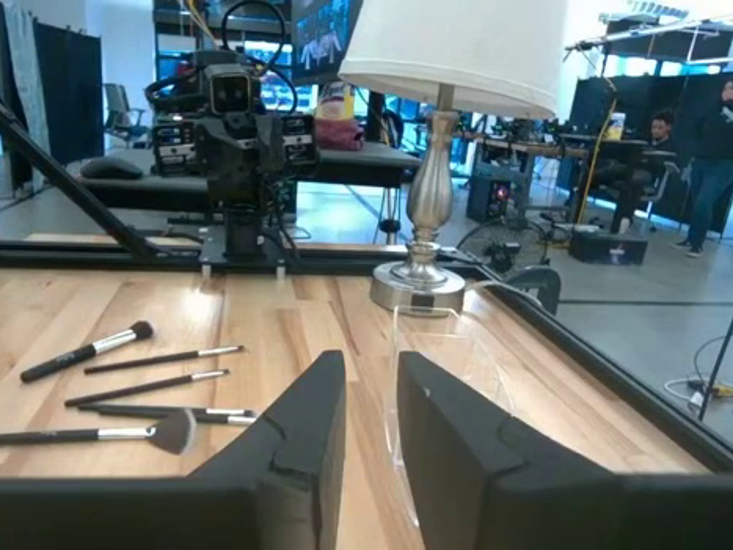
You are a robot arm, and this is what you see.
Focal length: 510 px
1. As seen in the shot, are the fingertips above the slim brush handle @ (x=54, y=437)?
Yes.
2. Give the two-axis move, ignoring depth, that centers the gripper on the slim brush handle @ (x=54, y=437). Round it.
21 centimetres to the left, then 18 centimetres down.
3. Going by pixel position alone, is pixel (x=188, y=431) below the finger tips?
Yes.
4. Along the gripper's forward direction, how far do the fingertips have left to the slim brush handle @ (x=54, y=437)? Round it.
Approx. 21 centimetres.
